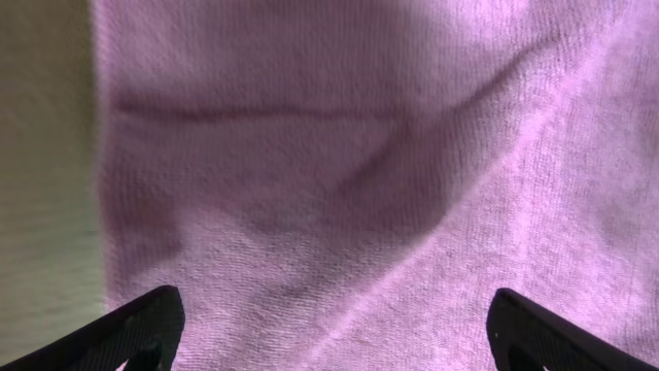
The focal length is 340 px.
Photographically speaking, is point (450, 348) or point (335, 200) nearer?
point (335, 200)

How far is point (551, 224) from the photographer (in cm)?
15.1

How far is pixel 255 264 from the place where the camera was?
0.124 meters

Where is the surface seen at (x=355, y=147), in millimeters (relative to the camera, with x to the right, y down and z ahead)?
(9, -14, 126)

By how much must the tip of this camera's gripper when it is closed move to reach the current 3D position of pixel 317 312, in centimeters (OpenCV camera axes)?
(-0.5, 1.7, 3.8)

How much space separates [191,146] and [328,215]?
0.055 metres

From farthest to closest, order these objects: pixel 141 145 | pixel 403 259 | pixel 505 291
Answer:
pixel 403 259
pixel 141 145
pixel 505 291

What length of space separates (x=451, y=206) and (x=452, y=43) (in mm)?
64

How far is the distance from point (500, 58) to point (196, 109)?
11.7 centimetres

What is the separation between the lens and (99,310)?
114 mm

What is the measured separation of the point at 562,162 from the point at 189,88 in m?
0.155

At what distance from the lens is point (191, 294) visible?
0.120m

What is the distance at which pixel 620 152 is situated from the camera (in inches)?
6.05

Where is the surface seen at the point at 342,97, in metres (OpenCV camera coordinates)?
(0.004, -0.032, 0.122)

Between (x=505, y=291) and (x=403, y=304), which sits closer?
(x=505, y=291)

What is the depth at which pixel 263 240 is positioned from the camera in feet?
0.406

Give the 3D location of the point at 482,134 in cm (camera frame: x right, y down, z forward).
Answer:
(6.2, -2.1, 13.7)

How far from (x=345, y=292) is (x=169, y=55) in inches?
4.18

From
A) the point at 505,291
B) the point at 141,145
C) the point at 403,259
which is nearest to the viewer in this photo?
the point at 505,291

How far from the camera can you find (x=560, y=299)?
0.159 metres

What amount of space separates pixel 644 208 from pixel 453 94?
4.75 inches

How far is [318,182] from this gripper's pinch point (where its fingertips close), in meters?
0.046

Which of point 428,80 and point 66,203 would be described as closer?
point 66,203

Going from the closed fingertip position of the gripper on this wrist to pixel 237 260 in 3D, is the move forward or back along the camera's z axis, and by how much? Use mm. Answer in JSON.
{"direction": "forward", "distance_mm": 27}

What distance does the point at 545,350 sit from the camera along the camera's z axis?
70 millimetres

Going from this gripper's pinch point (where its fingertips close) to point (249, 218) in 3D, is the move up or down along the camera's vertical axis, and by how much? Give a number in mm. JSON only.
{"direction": "up", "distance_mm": 22}

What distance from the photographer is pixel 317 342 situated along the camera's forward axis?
136 mm
